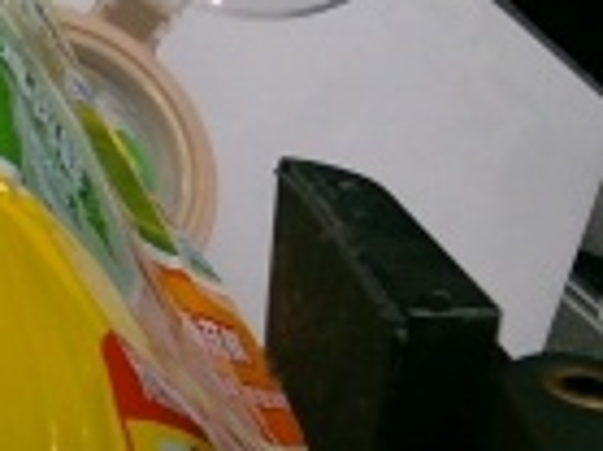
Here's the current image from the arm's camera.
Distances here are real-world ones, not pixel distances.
The segment joining point <375, 62> and point <488, 192> has a length of 3 inches.
The depth of point <570, 214> is 18 inches.
The distance between the lens and point <570, 166> is 18 inches.
The camera sees point <553, 262> at a depth of 17 inches.
Seen from the camera, point <479, 184> lies at a depth of 17 inches.
In camera coordinates, point <488, 192> has a depth of 17 inches.
From the lens, point <375, 62> is about 16 inches away.
The distance of point <553, 262> from point <479, 184> is about 2 inches.
